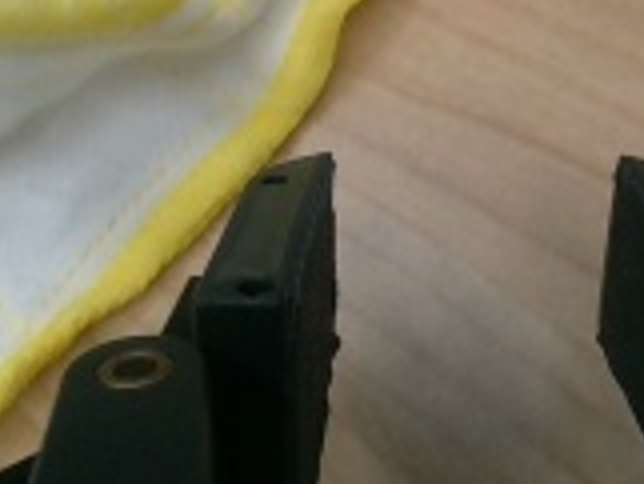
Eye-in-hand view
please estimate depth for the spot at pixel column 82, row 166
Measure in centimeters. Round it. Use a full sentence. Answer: The range from the camera to the spot at pixel column 82, row 166 is 13 cm.
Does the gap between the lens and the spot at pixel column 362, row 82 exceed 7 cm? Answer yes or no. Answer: yes
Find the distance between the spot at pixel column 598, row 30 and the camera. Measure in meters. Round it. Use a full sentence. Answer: The estimated depth of the spot at pixel column 598, row 30 from the camera is 0.14 m.
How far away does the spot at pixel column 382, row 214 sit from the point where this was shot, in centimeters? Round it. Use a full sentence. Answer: Measured from the camera, the spot at pixel column 382, row 214 is 13 cm away.
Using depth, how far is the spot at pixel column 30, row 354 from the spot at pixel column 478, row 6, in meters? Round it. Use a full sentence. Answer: distance from the spot at pixel column 30, row 354 to the spot at pixel column 478, row 6 is roughly 0.09 m
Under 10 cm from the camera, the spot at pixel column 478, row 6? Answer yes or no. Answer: no
